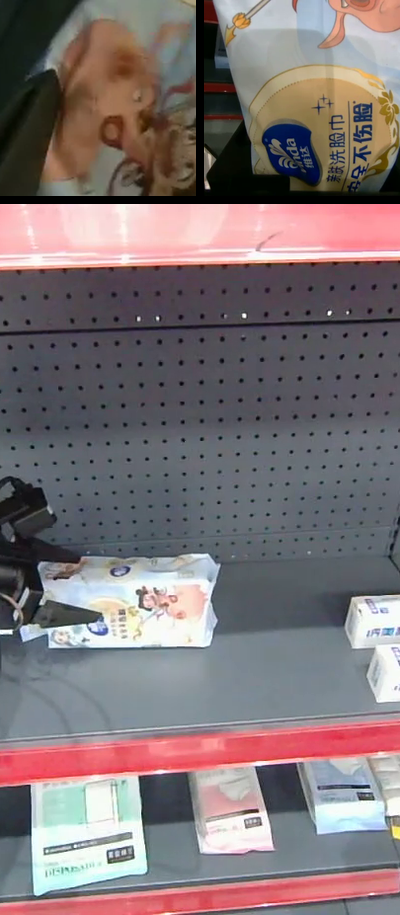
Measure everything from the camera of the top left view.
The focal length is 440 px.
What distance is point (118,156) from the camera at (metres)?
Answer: Approx. 0.115 m.
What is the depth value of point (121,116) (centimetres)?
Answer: Approx. 11.8 cm.
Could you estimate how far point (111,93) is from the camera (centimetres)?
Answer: Approx. 12.1 cm.
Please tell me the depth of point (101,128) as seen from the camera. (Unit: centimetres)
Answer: Approx. 12.0 cm.
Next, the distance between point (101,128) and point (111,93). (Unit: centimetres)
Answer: Approx. 1.0 cm.
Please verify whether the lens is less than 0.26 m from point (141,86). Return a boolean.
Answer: True
